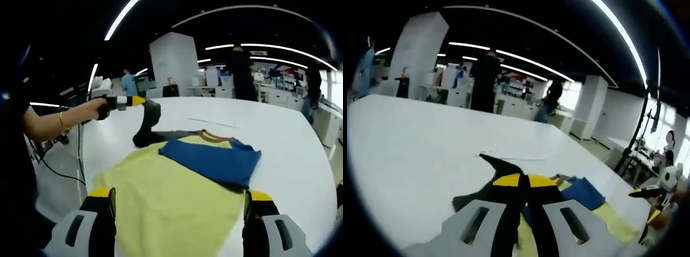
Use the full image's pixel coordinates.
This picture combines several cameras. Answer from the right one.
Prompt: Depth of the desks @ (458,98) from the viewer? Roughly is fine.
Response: 190 centimeters

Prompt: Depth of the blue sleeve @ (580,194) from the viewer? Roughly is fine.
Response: 29 centimeters

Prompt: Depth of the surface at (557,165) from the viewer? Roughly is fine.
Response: 47 centimeters

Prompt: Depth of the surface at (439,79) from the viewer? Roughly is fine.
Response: 177 centimeters

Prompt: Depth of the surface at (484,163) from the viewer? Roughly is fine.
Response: 35 centimeters

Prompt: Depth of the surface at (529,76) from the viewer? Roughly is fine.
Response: 561 centimeters

